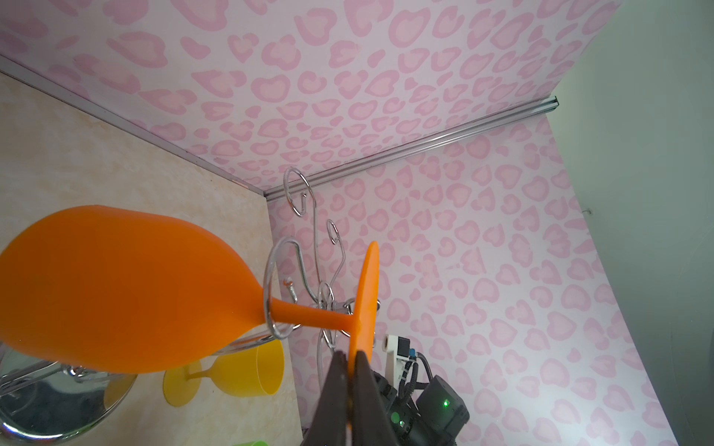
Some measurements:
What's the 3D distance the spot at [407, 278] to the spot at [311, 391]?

About 45.9 centimetres

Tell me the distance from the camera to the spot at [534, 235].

About 73.9 centimetres

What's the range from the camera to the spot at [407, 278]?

About 79.8 centimetres

